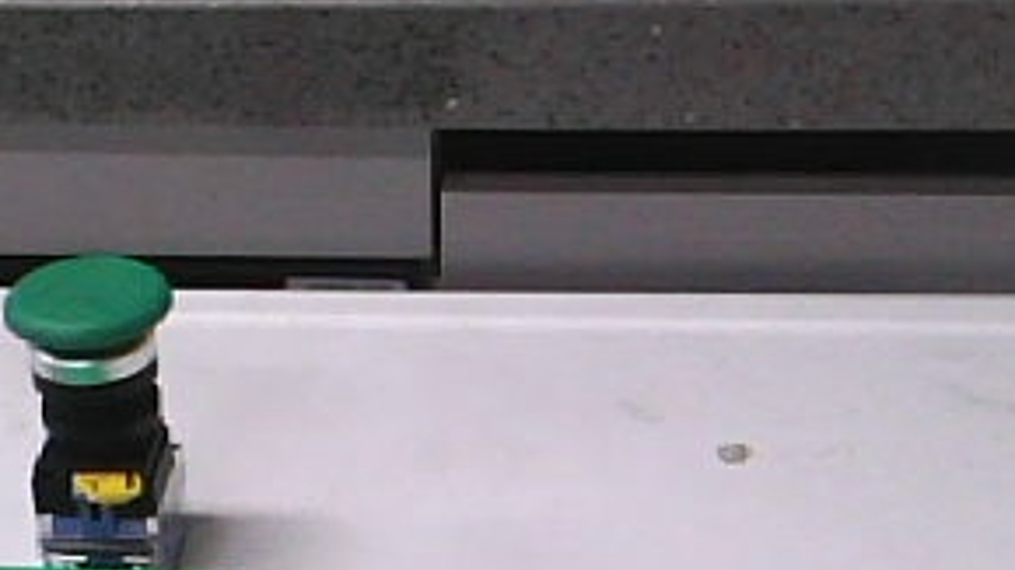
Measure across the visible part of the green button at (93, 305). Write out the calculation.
Physical size: about 3.7 cm
Opposite edges: (5, 305), (169, 305)
Apparent size = 169 - 5 = 164 px
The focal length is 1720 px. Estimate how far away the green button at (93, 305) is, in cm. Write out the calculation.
Depth = focal length * physical size / apparent size = 1720 * 3.7 / 164 = 38.8 cm
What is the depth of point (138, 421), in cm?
40.0
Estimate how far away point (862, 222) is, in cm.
53.5
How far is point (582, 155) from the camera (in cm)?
54.7
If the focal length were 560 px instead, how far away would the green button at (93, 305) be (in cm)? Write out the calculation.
Depth = focal length * physical size / apparent size = 560 * 3.7 / 164 = 12.6 cm
